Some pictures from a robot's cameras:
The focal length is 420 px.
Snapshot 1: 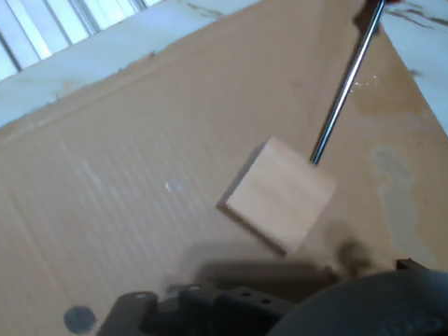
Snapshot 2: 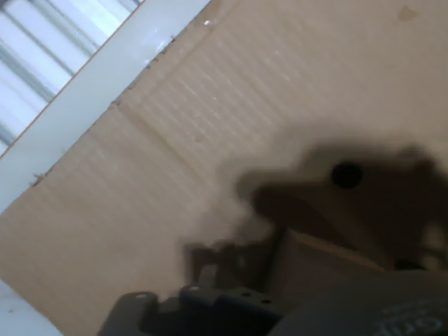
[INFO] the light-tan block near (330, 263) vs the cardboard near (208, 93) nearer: The light-tan block
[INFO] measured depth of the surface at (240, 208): 308 mm
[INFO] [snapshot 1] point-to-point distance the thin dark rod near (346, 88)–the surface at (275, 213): 147 mm
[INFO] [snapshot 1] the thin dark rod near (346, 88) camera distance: 374 mm
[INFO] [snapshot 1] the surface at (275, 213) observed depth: 296 mm
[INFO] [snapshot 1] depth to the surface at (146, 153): 345 mm
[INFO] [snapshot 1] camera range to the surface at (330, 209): 361 mm
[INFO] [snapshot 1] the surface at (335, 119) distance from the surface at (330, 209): 79 mm
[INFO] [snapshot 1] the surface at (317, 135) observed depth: 367 mm
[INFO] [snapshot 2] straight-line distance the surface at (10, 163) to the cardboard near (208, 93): 154 mm
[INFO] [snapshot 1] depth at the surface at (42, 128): 338 mm
